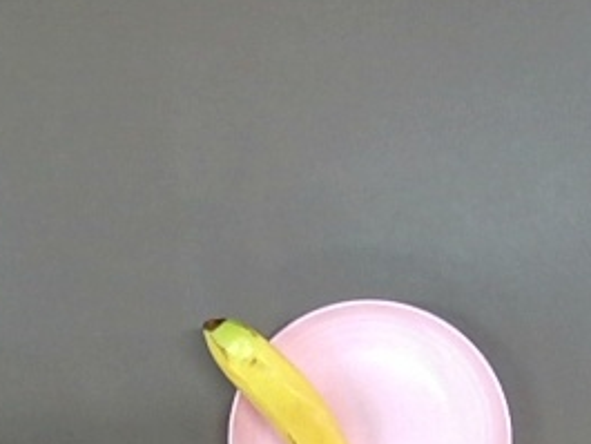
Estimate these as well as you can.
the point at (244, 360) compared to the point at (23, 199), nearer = point at (244, 360)
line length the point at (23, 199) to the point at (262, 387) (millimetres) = 230
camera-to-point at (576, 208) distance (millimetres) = 607
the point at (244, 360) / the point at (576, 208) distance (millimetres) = 258
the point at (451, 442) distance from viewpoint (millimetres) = 600
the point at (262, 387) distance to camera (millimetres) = 563
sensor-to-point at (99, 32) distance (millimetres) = 650
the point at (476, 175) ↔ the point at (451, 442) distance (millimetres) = 192
